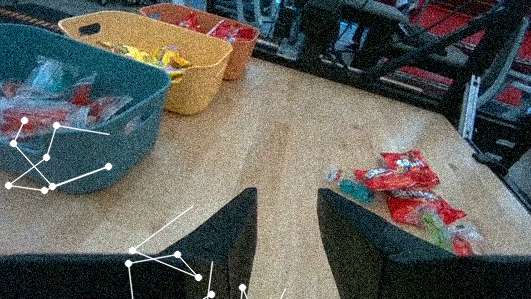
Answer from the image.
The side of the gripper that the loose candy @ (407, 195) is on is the right.
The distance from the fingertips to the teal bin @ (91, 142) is 6.7 inches.
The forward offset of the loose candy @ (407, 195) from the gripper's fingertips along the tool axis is 7.7 inches.
